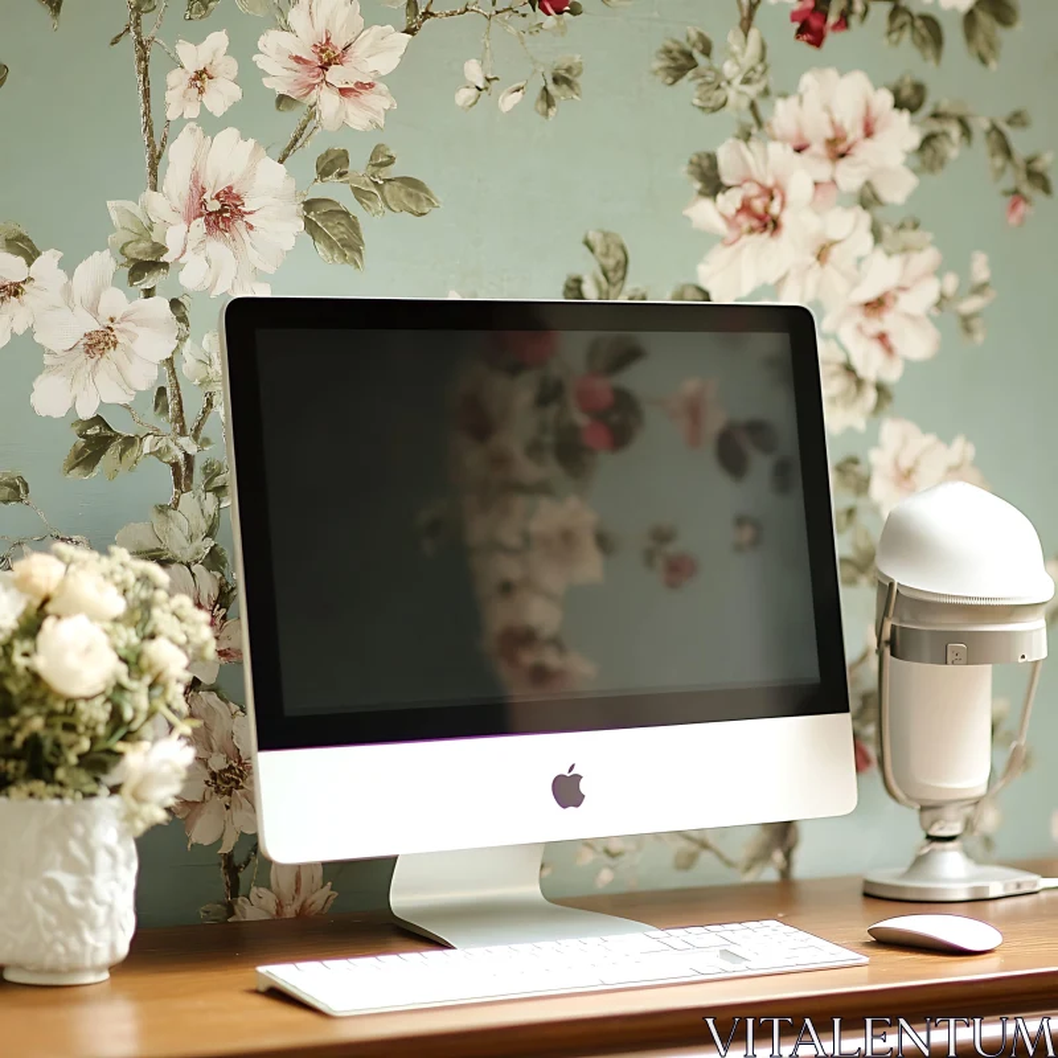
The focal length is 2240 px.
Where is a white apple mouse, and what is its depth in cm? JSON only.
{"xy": [938, 934], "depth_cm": 162.3}
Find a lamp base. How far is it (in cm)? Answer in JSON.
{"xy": [948, 878], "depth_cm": 185.7}
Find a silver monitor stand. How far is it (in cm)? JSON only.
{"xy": [489, 901], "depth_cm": 178.8}
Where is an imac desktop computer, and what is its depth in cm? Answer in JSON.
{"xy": [529, 589], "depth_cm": 173.7}
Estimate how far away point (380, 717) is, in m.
1.678
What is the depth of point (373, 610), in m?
1.694
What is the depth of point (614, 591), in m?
1.764
